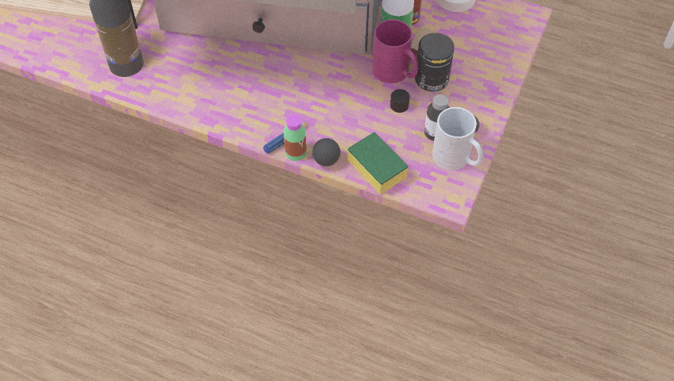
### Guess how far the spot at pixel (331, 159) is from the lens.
175 cm

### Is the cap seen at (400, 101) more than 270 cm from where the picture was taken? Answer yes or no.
no

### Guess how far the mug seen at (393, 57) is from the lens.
184 cm

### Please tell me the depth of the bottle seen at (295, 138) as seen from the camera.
173 cm

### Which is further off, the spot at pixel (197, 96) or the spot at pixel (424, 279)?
the spot at pixel (424, 279)

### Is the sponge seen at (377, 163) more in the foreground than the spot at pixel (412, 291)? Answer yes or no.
yes

